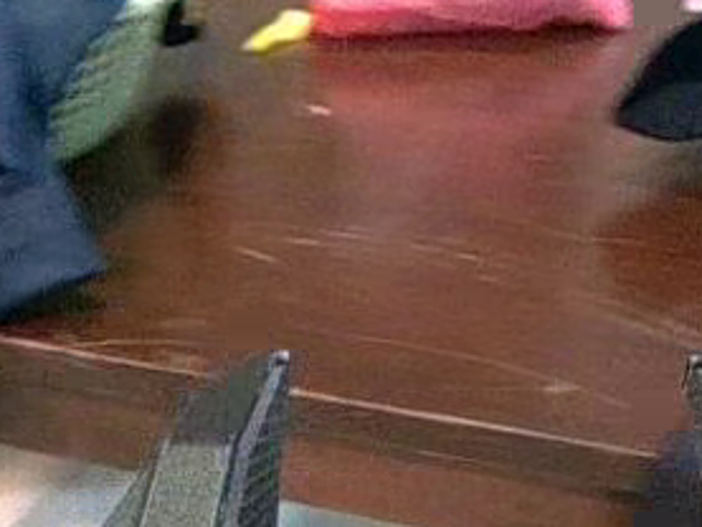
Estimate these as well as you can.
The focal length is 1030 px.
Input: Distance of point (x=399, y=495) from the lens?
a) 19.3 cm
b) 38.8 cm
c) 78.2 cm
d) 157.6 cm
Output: b)
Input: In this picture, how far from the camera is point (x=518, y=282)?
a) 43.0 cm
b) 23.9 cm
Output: a)
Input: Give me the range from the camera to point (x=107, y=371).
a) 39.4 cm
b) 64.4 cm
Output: a)
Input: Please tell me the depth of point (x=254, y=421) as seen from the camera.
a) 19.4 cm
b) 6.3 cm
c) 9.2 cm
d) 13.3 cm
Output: c)
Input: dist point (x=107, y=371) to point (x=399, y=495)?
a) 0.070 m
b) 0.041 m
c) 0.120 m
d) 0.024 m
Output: c)
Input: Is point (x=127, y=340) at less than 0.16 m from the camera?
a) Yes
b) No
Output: b)
